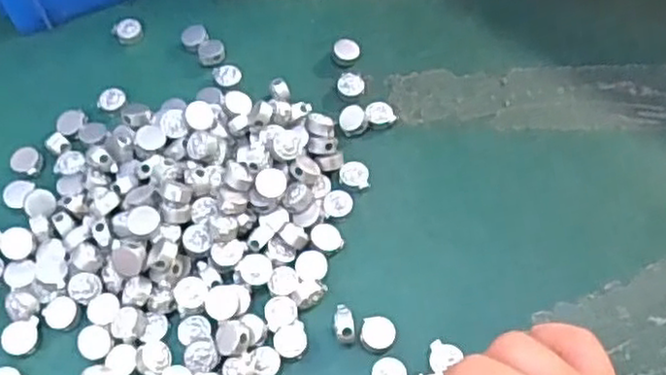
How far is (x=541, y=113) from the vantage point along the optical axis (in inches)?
13.85

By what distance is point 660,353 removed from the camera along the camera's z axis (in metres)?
0.286

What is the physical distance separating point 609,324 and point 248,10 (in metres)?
0.248

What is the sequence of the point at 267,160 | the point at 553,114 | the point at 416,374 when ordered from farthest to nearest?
the point at 553,114
the point at 267,160
the point at 416,374

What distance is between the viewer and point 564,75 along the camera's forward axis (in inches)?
14.33

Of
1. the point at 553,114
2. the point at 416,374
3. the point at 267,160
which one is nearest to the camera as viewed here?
the point at 416,374

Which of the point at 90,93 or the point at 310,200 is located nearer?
the point at 310,200

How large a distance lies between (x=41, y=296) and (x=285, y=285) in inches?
4.07

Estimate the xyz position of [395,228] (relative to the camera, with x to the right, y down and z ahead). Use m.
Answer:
(0.029, 0.019, 0.316)

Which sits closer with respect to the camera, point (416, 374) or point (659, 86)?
point (416, 374)

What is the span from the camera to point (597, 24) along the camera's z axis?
38.3 cm

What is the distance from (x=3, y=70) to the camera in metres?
0.371

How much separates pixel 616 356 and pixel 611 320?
0.016 m

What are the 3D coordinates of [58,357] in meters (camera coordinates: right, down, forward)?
(-0.112, 0.069, 0.284)

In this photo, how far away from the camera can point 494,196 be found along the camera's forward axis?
32.5 cm

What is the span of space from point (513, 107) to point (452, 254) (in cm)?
9.2

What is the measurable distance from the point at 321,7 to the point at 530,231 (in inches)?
6.79

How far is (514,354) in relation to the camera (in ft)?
0.795

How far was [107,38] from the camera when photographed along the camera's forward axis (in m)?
0.381

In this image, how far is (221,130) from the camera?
0.326 metres

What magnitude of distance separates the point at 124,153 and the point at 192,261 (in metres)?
0.066

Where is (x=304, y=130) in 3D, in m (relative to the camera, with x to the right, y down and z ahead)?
(-0.014, -0.027, 0.330)
